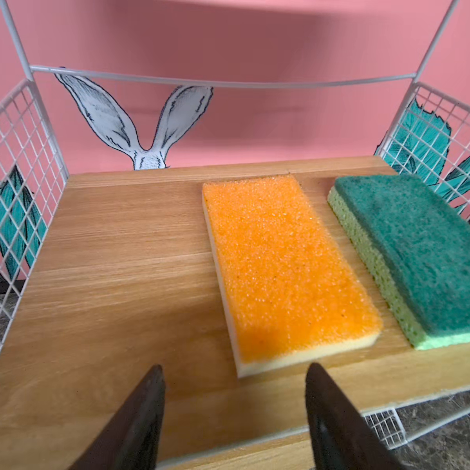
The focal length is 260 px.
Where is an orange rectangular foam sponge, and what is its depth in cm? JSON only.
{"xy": [301, 312], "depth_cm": 12.4}
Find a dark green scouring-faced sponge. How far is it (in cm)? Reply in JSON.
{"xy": [456, 296], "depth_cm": 13.3}
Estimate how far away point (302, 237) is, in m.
0.16
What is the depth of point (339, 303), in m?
0.13
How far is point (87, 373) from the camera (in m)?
0.12
